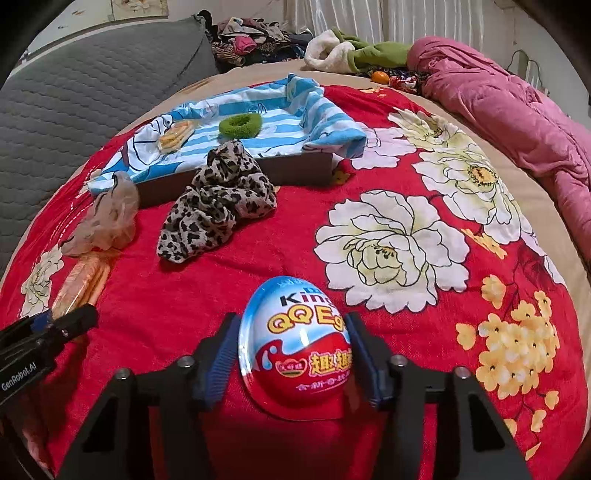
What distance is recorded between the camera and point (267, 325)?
3.43 inches

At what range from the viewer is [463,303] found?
0.108 m

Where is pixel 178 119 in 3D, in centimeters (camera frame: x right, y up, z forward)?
(-21.3, 25.7, 32.3)

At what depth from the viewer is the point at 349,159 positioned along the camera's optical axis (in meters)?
0.218

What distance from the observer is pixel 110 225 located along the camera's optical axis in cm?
14.8

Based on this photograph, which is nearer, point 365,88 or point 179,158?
point 179,158

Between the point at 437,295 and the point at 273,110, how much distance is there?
0.366 meters

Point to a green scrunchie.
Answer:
[241, 123]

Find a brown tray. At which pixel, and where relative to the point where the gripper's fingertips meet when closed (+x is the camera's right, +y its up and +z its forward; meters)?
(295, 166), offset (0.001, 0.118, 0.061)

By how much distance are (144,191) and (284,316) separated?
0.220 m

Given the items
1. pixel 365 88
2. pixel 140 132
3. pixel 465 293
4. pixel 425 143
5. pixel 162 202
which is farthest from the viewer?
pixel 365 88

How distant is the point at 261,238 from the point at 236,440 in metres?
0.127

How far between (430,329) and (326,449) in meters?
0.083

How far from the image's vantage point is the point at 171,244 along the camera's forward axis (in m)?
0.139

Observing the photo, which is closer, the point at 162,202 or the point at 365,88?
the point at 162,202

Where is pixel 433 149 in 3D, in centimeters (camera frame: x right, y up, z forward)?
(18.0, 14.0, 22.5)

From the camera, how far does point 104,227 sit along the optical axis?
0.469 feet

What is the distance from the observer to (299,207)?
7.07 inches

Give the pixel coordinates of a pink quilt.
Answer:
(517, 110)

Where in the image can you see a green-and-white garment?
[347,50]

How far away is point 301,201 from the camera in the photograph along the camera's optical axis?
0.185 meters

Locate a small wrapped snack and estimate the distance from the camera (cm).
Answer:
(176, 135), 28.5 cm

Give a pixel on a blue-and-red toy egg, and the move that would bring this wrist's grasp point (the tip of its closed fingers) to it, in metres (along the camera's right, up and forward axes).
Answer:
[295, 343], offset (0.000, 0.005, -0.049)
